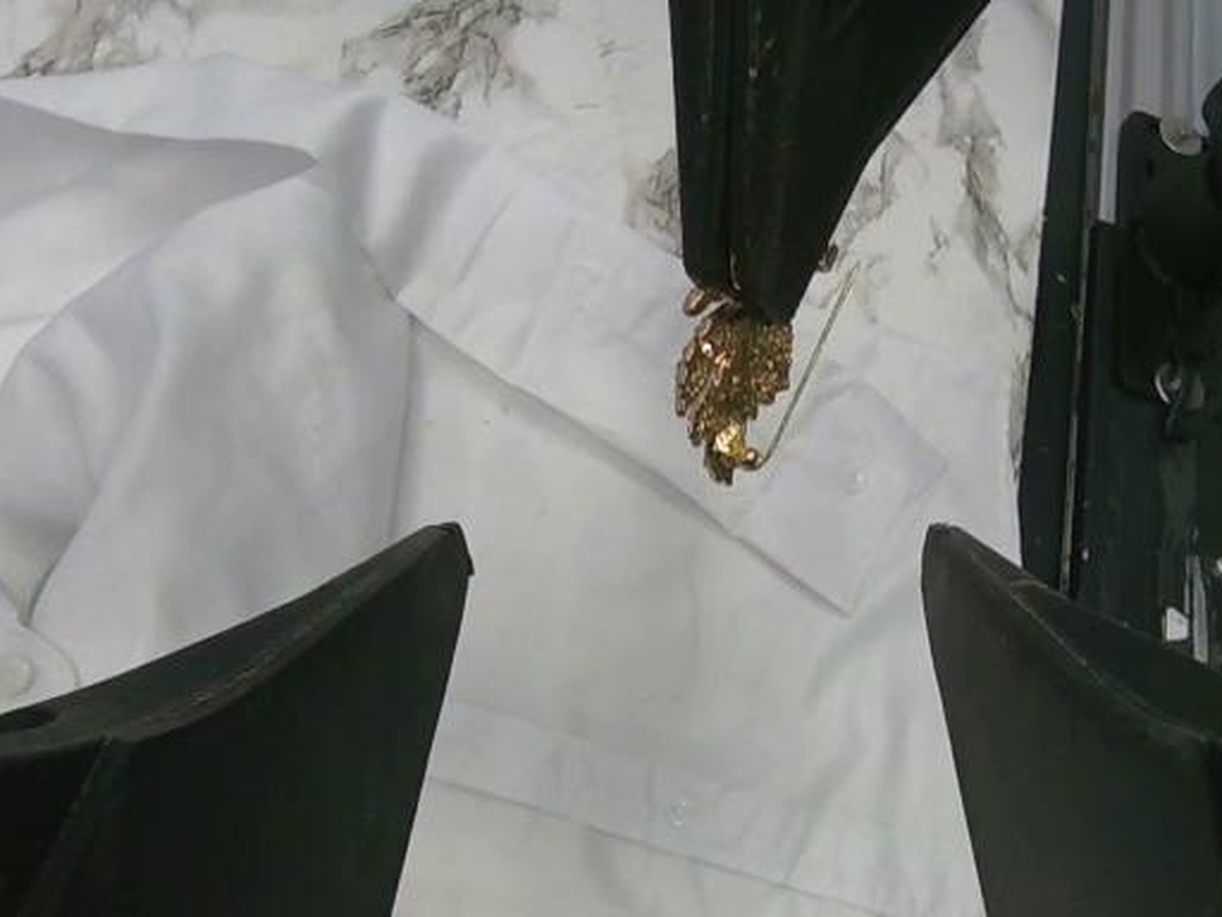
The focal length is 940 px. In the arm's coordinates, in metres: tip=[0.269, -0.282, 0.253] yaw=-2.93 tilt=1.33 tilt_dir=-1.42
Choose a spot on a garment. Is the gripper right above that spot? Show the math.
Garment: at (285, 325)
Where the gripper would land: (562, 736)
Offset right in the picture ~ -0.109 m
Offset up in the picture ~ 0.122 m
Picture right, in the arm's axes = (cos(yaw), sin(yaw)) = (cos(-2.93), sin(-2.93)) = (-0.978, -0.210)
Picture up, in the arm's axes = (-sin(yaw), cos(yaw)) = (0.210, -0.978)
Move = offset right * picture right + offset up * picture up = -0.109 * (-0.978, -0.210) + 0.122 * (0.210, -0.978) = (0.132, -0.096) m
Target = tip + move = (0.269, -0.282) + (0.132, -0.096) = (0.401, -0.378) m
Distance to move = sqrt(0.132**2 + (-0.096)**2) = 0.163 m
Lined up (within 0.02 m)? 0.163 >= 0.02, so no
